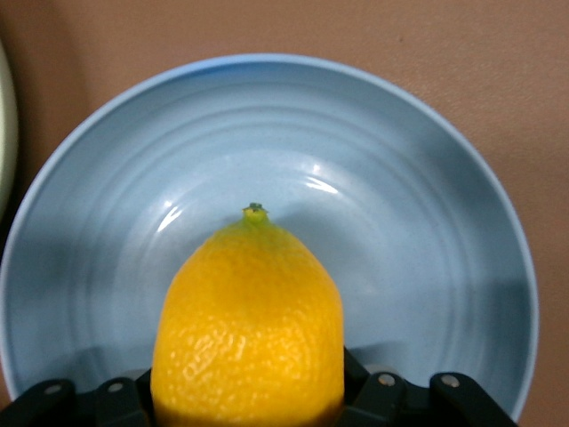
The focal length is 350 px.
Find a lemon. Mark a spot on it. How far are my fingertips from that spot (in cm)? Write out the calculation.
Where the fingertips would meet: at (264, 340), depth: about 16.4 cm
Lemon: at (250, 346), depth: about 8.6 cm
Forward = object depth - fingertip depth = 8.6 - 16.4 = -7.8 cm
Right of the fingertips: about 0.2 cm
Down from the fingertips: about -2.7 cm
Distance = sqrt(forward^2 + right^2 + down^2) = sqrt((-7.8)^2 + 0.2^2 + (-2.7)^2) = 8.3 cm
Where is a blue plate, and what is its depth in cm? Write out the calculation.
Position in the image: (352, 165)
Edges: (15, 219), (526, 241)
Apparent span = sqrt((526 - 15)^2 + (241 - 219)^2) = 511 px
Real span: about 17.7 cm
Depth = focal length * real span / apparent span = 350 * 17.7 / 511 = 12.1 cm
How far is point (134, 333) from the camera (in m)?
0.138
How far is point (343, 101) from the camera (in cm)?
12.2
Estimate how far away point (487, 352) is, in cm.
12.8
